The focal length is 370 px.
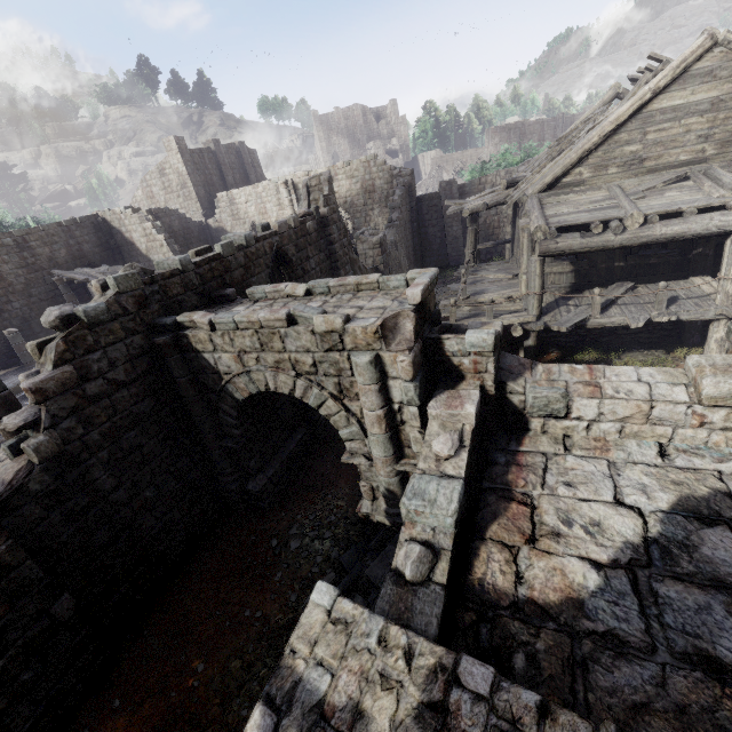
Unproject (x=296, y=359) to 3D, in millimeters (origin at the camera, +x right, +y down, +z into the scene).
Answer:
(-1258, -114, 6656)

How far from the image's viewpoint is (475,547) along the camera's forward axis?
5043 mm

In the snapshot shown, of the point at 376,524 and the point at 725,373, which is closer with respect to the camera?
the point at 725,373

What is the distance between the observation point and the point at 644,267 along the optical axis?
11.6 meters

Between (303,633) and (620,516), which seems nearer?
(303,633)

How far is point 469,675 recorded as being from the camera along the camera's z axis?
2859mm

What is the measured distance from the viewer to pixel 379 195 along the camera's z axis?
28.2m

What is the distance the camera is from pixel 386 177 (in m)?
27.6

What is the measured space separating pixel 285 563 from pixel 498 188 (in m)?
17.7

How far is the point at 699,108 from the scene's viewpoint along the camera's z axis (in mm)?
9844

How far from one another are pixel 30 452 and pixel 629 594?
844 cm

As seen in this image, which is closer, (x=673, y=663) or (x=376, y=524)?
(x=673, y=663)

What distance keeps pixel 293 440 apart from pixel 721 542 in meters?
8.72

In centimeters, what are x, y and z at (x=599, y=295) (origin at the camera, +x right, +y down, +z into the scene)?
(660, -198, 1033)

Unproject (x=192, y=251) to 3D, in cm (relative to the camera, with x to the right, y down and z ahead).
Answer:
(-439, -291, 927)

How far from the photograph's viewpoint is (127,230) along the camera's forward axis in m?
25.6

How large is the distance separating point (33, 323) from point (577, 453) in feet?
94.1

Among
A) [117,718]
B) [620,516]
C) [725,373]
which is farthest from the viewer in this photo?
[117,718]

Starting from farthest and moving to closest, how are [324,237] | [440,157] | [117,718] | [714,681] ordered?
[440,157]
[324,237]
[117,718]
[714,681]

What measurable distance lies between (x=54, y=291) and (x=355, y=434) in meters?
26.0

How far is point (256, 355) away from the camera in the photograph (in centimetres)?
698

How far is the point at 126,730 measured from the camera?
5.58 meters

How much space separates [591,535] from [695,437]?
2.63 m
